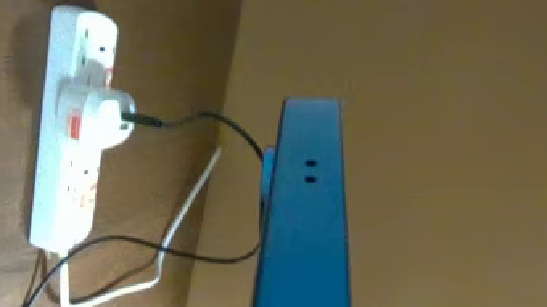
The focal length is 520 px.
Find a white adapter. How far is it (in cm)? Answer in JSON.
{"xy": [84, 129], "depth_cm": 40.3}
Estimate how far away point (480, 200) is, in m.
0.731
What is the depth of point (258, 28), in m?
0.769
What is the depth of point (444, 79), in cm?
70.9
